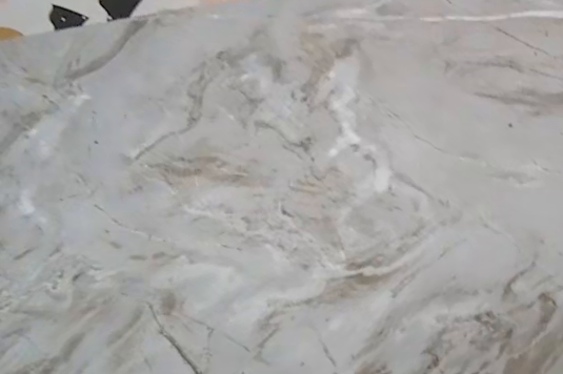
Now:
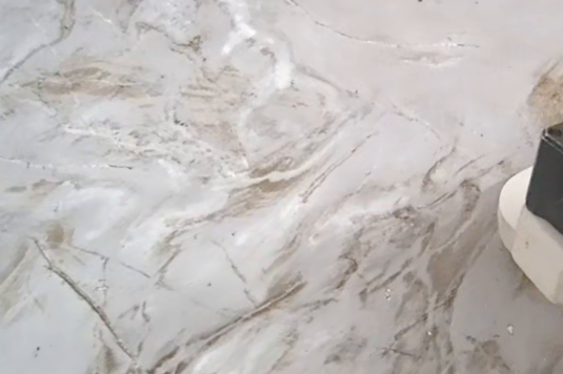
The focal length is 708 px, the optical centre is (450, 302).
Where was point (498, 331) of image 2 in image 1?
out of view
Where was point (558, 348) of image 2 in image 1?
out of view
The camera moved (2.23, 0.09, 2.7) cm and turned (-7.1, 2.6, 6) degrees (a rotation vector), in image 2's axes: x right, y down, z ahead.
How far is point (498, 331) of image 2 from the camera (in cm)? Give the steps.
Match in image 1: out of view, so can't triangulate
Depth by eye ≈ 32.1 cm
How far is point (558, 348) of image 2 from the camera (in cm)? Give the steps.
Match in image 1: out of view, so can't triangulate
Depth by eye ≈ 31.6 cm
